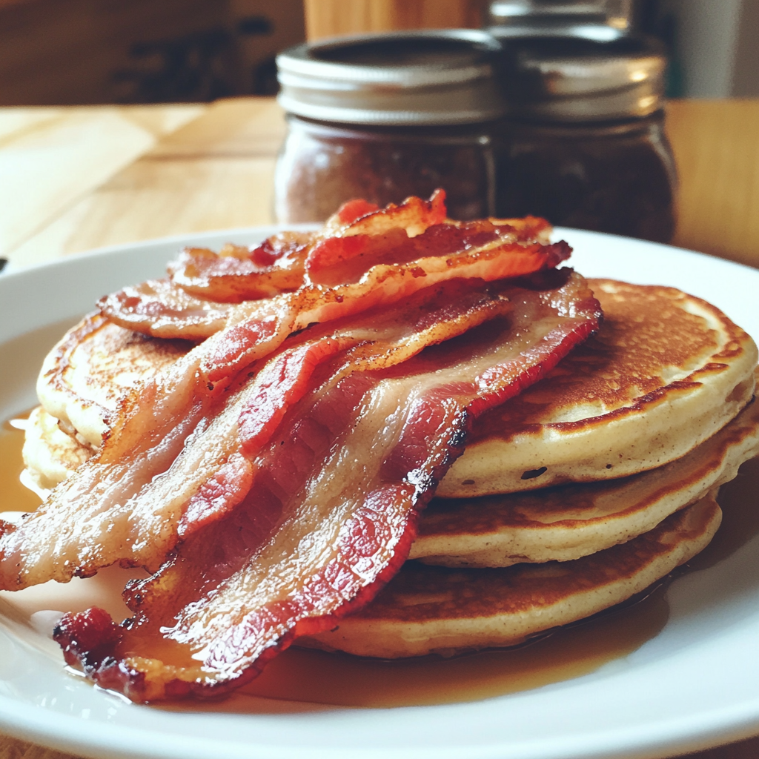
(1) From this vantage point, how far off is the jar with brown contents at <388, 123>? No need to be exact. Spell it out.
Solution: Eighteen inches.
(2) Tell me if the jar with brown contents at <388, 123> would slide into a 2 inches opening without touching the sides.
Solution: No.
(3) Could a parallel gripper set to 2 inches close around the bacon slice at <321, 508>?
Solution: Yes.
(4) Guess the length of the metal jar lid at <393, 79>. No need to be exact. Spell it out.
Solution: Three inches.
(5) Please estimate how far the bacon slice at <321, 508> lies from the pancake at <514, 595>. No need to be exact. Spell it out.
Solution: Two inches.
